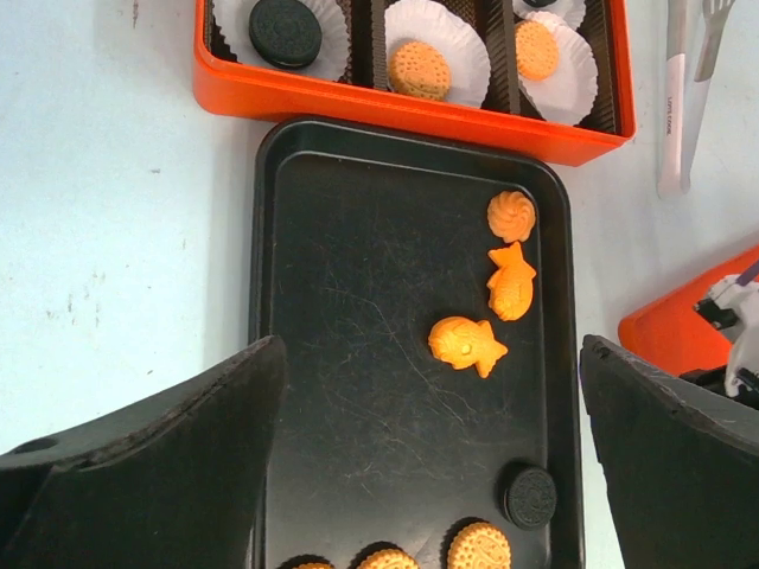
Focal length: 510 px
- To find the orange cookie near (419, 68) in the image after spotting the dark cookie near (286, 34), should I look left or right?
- right
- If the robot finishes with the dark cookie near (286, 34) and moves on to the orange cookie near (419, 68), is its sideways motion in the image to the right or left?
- right
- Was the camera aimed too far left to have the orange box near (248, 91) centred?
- no
